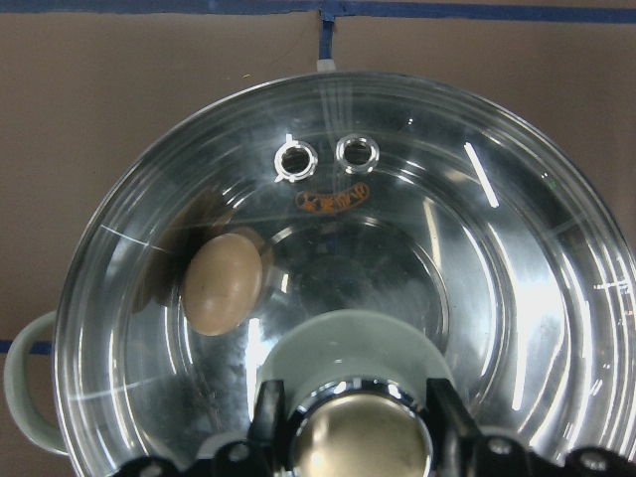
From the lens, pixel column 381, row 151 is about 23.4 centimetres away.
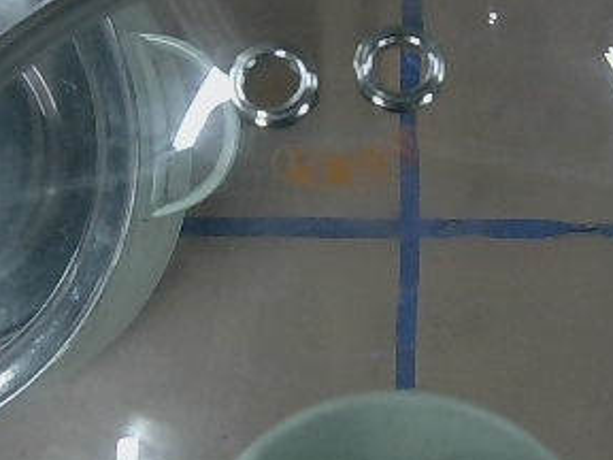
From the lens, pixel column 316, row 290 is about 49.7 centimetres away.
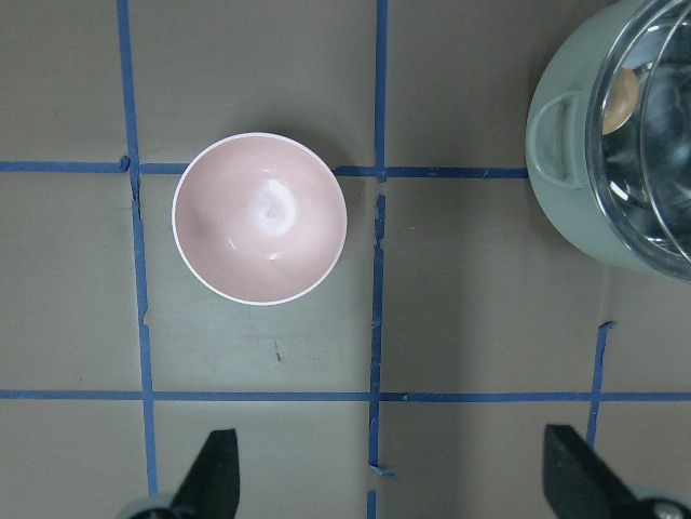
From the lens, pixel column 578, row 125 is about 37.8 centimetres away.
